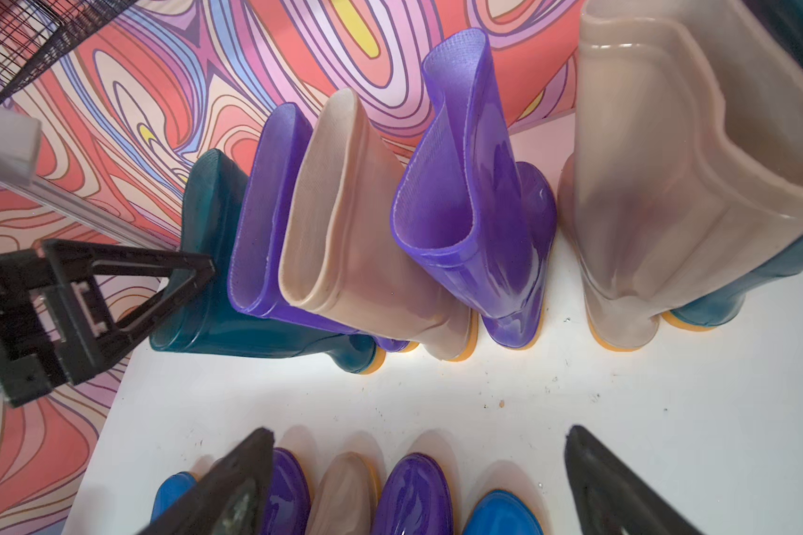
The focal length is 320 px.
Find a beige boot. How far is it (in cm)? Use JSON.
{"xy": [695, 183], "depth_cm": 13.2}
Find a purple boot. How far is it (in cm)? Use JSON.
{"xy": [412, 521], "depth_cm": 29.9}
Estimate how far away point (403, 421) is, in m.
0.398
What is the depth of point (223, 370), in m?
0.566
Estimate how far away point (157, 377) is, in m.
0.631
